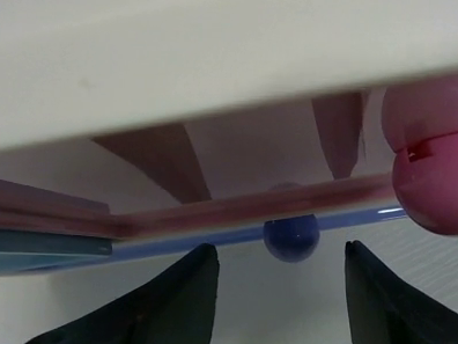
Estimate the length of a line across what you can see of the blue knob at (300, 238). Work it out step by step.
Real size ≈ 2.1 cm
Opposite edges: (265, 244), (320, 236)
Size in pixels = √((320 − 265)² + (244 − 236)²) = 56 px
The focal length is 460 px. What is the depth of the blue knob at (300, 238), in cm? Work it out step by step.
Depth = focal length × real size / size in pixels = 460 × 2.1 / 56 = 17.2 cm
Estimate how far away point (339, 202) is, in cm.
11.9
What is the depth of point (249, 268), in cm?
19.8
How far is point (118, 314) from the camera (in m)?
0.088
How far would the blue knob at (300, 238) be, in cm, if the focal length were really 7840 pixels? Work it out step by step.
Depth = focal length × real size / size in pixels = 7840 × 2.1 / 56 = 294.0 cm
